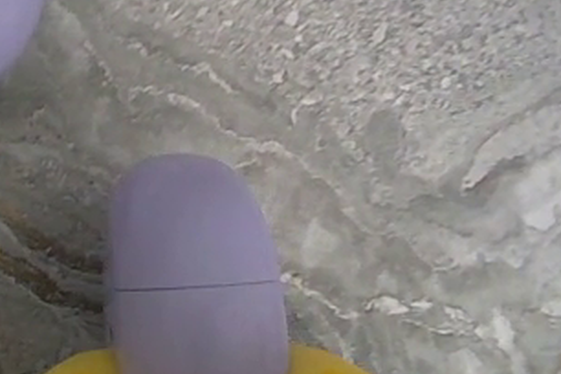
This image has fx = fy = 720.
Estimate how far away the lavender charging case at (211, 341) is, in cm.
8.0
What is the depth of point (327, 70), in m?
0.15
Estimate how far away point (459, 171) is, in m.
0.16
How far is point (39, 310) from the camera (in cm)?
11.8
